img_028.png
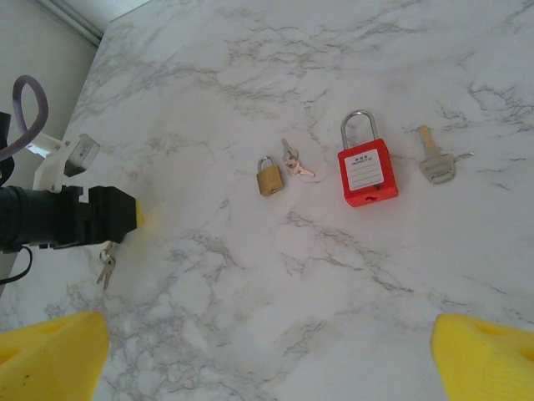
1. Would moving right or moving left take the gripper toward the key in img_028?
Right
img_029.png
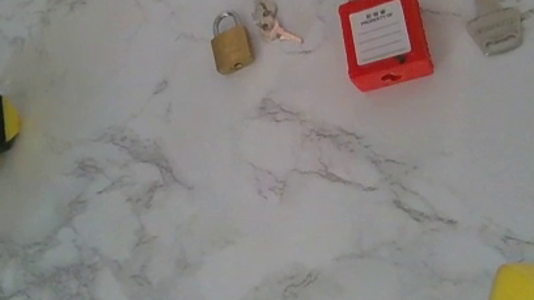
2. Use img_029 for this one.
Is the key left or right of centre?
Right
